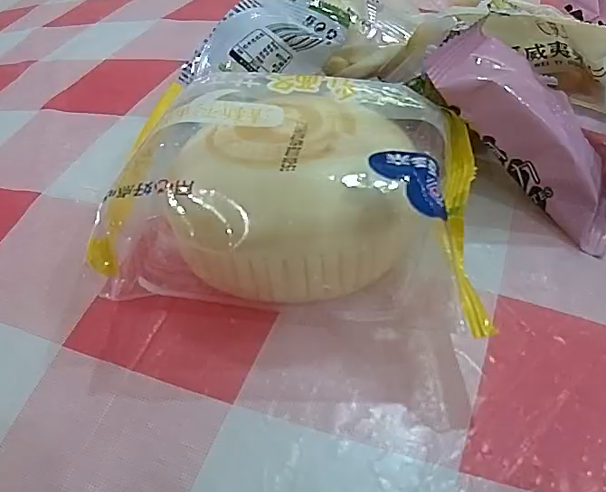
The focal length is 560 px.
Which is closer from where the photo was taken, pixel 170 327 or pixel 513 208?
pixel 170 327

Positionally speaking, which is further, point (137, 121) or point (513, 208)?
point (137, 121)

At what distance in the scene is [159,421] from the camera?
129 millimetres

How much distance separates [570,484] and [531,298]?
5.7cm

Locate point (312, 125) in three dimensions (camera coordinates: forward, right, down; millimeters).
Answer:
(141, 2, -31)

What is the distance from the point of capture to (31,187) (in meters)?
0.209

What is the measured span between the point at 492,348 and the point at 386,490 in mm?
49

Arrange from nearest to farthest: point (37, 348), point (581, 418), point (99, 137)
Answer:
point (581, 418) < point (37, 348) < point (99, 137)

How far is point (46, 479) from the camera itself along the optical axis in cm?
11.8

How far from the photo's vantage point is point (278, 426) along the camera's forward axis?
0.126 m

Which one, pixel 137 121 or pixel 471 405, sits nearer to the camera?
pixel 471 405

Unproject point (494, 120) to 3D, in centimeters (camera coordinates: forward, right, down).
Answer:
(16.2, 5.7, -4.0)

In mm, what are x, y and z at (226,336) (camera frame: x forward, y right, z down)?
(147, -20, 24)

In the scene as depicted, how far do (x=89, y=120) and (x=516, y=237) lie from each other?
0.620ft

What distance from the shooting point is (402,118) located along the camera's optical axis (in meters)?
0.149

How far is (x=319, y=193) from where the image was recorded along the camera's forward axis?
0.126 meters

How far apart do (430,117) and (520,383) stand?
7.8 centimetres

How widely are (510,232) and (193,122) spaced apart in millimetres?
103

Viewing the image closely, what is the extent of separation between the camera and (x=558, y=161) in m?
0.161

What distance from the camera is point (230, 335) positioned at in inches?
5.80

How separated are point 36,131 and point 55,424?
0.540 ft

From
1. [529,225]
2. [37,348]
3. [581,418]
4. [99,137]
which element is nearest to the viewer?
[581,418]

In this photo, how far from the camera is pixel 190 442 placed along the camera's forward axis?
0.124 m
